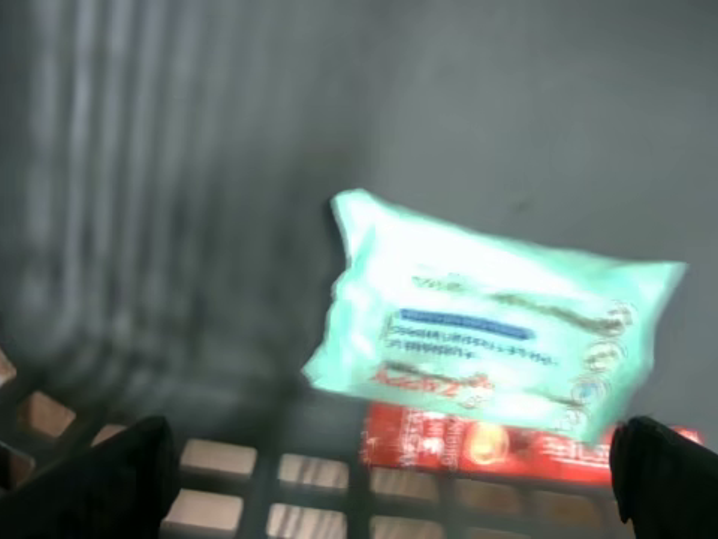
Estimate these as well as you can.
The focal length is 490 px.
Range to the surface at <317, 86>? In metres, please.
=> The surface at <317, 86> sits about 0.170 metres away.
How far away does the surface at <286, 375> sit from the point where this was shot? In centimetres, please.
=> It's 20.1 centimetres away.
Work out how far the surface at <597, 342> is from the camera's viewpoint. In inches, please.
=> Roughly 6.7 inches.
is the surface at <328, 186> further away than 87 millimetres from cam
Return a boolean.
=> True
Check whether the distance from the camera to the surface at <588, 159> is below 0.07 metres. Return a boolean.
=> False
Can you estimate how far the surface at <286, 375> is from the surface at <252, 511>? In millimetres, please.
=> ~52 millimetres
